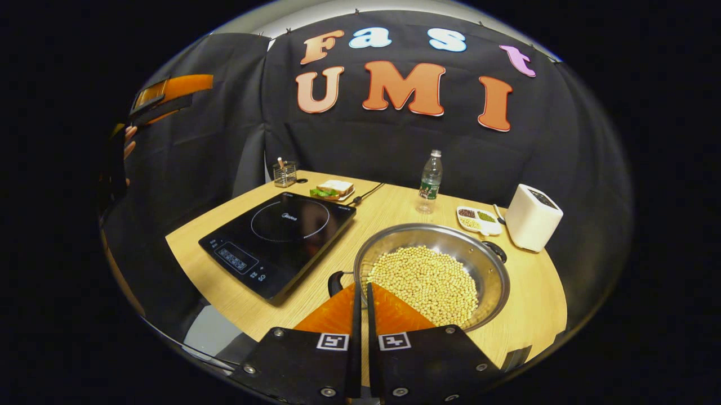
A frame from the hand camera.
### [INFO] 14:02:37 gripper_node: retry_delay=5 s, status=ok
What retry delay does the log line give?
The log line gives a retry delay of 5 s.

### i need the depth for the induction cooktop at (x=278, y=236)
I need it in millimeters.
334

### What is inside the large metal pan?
Many small, pale yellow beans

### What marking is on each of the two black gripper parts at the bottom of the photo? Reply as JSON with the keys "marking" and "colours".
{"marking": "square fiducial tag", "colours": ["black", "white"]}

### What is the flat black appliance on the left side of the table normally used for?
It is normally used for heating pots and pans to cook food.

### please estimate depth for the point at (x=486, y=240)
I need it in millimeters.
416

